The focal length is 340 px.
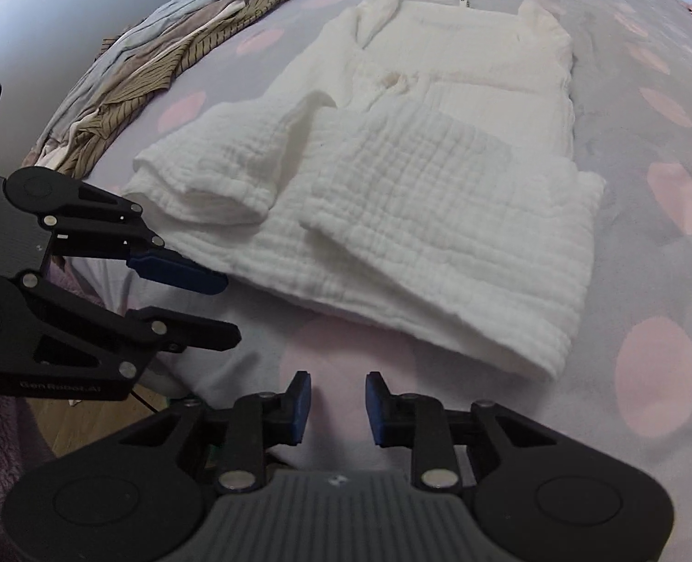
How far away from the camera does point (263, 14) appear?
43.4 centimetres

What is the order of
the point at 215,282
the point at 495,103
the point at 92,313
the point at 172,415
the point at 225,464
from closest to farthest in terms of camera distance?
the point at 225,464 → the point at 172,415 → the point at 92,313 → the point at 215,282 → the point at 495,103

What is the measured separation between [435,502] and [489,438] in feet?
0.090

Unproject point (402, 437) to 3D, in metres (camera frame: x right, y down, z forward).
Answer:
(0.016, 0.045, 0.091)

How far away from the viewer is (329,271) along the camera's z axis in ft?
0.474

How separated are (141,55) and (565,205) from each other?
0.601 meters

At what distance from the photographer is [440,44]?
290mm

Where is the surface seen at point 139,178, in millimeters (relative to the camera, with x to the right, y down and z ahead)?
(-123, -63, 175)

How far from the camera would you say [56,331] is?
0.092 meters

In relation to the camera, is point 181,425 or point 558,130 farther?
point 558,130

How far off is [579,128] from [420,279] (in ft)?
0.704

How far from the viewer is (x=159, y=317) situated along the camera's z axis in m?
0.135

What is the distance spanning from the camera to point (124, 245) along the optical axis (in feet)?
0.498

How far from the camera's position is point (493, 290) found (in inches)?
4.82

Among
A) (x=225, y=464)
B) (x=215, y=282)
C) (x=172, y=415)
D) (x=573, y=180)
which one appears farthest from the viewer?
(x=215, y=282)

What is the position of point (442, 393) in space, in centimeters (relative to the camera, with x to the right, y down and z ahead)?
(4.7, 5.4, 15.7)

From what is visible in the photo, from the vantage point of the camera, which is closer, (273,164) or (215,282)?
(273,164)

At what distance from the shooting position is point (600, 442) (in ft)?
0.411

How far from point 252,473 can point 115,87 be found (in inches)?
23.04

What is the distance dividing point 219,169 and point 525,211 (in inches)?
5.52

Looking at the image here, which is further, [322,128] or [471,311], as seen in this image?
[322,128]

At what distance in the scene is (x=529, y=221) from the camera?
0.128 metres

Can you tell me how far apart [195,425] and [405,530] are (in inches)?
2.33
